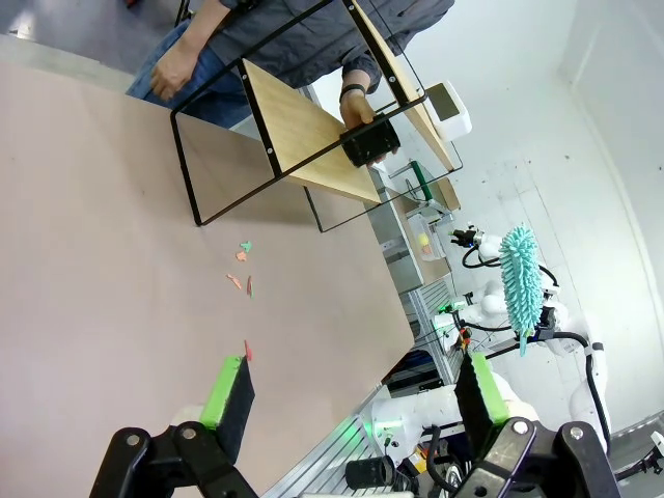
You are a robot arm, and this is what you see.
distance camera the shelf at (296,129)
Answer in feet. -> 1.8 ft
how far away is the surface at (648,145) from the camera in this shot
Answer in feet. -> 6.9 ft
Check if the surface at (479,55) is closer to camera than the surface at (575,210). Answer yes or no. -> yes
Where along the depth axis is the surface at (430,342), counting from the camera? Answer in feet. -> 6.8 ft
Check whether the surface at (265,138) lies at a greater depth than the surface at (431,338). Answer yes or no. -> no
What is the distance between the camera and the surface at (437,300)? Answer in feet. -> 7.9 ft
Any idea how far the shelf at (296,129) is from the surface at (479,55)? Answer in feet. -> 8.8 ft
